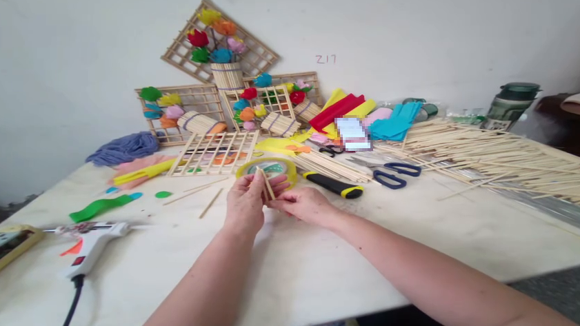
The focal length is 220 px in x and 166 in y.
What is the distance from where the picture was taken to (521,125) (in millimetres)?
959

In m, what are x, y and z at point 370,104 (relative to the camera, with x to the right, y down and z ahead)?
(0.273, -0.265, 0.703)

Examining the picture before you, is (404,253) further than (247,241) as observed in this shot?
No

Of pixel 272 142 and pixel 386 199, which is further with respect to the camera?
pixel 272 142

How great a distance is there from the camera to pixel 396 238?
25.5cm

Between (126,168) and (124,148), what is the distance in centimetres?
13.5

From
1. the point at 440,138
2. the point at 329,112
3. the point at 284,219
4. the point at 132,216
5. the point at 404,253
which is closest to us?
the point at 404,253

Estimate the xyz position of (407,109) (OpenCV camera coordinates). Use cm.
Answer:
(38.0, -23.0, 66.0)

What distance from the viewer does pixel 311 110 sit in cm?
68.6

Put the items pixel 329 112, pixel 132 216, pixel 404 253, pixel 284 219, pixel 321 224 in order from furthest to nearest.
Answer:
pixel 329 112 → pixel 132 216 → pixel 284 219 → pixel 321 224 → pixel 404 253

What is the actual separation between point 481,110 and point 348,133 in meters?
0.467

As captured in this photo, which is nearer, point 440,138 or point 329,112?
point 440,138

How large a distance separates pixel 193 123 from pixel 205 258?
1.730ft

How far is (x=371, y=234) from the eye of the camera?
0.874 feet

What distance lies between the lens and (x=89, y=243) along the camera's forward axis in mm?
363

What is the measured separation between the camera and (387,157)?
19.87 inches

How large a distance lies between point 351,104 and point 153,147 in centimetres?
62.7

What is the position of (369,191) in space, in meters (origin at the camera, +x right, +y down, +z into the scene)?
(0.157, 0.075, 0.411)

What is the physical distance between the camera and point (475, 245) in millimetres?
281

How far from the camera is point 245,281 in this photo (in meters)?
0.275

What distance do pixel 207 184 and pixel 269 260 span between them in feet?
0.882

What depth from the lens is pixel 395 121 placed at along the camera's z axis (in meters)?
0.615

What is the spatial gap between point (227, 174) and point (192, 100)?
0.366 meters
